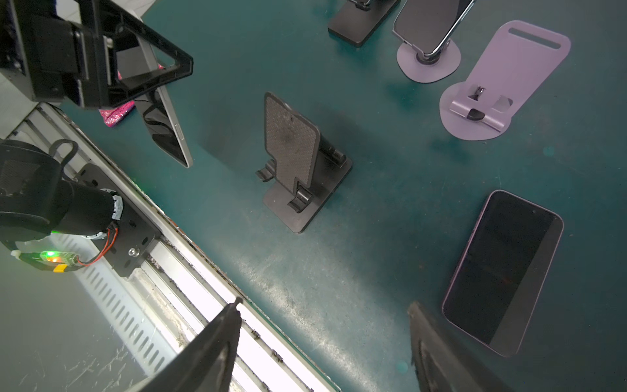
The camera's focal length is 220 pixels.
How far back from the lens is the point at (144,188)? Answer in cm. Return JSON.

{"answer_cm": 34.0}

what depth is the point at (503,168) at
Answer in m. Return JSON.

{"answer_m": 0.261}

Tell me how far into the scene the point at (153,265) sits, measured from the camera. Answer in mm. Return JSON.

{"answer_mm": 305}

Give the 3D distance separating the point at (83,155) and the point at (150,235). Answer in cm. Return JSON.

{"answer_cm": 22.5}

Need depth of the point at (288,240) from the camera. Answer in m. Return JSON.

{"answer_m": 0.280}

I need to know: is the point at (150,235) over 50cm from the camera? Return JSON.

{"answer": false}

